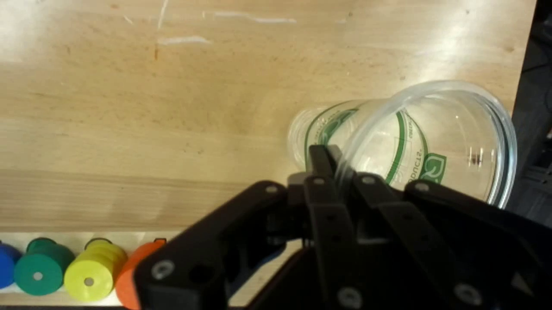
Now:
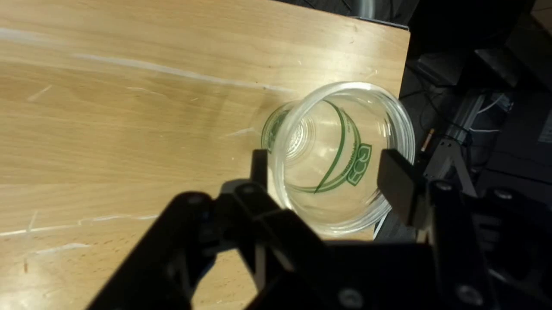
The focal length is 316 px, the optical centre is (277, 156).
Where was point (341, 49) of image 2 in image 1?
out of view
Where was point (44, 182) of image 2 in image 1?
out of view
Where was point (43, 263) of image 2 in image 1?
[171, 54]
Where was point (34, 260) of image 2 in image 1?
[164, 49]
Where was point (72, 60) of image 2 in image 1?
out of view
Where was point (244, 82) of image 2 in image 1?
out of view
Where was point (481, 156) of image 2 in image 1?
out of view
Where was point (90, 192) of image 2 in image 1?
out of view
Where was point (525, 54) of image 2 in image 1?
out of view
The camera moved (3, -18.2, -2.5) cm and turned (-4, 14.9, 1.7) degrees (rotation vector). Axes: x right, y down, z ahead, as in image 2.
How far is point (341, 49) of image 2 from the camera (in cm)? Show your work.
In image 1: out of view, so can't triangulate
Depth ~ 30.0 cm
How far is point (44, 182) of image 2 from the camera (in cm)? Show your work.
In image 1: out of view, so can't triangulate
Depth ~ 23.6 cm
